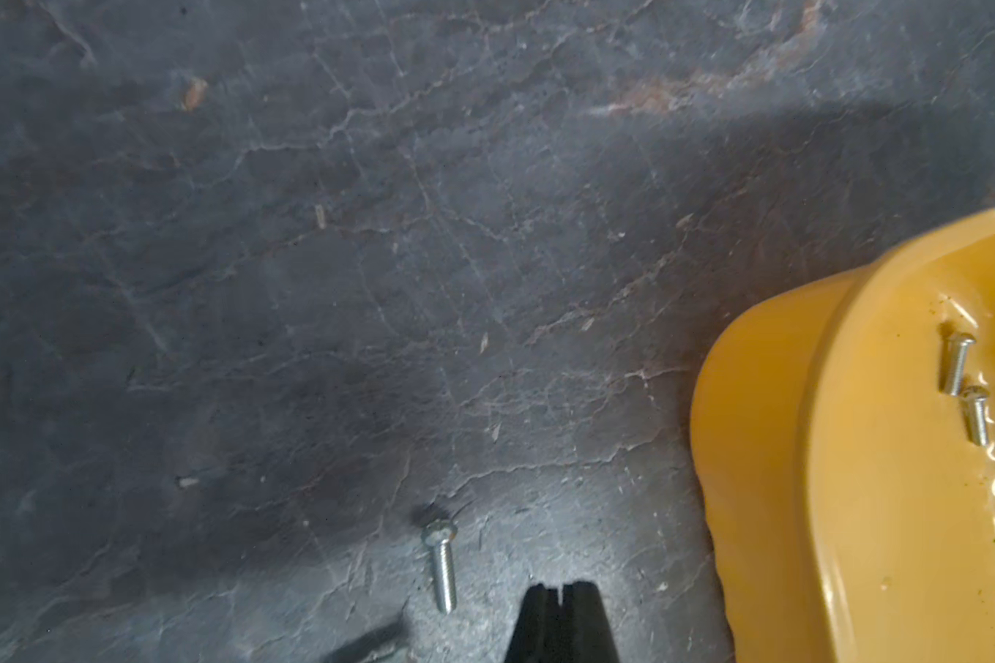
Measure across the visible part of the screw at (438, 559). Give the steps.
Actual size ≈ 2.3 cm
Edge pixels: (438, 607), (439, 521)
Apparent size = √((439 - 438)² + (607 - 521)²) = 86 px
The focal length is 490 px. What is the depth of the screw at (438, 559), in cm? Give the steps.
Depth = focal length · actual size / apparent size = 490 · 2.3 / 86 = 13.1 cm
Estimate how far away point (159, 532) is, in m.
0.123
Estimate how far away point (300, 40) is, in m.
0.133
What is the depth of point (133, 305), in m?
0.121
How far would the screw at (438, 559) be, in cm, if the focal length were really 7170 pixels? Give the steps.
Depth = focal length · actual size / apparent size = 7170 · 2.3 / 86 = 191.8 cm
